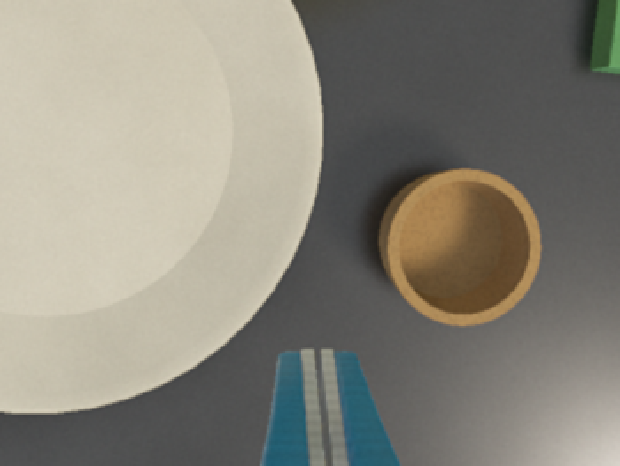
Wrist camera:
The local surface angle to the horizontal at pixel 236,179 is 19°.
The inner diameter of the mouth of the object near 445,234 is 0.04 m.
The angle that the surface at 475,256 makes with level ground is 0°.
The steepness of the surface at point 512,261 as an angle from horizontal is 85°.
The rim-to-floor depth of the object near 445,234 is 0.02 m.
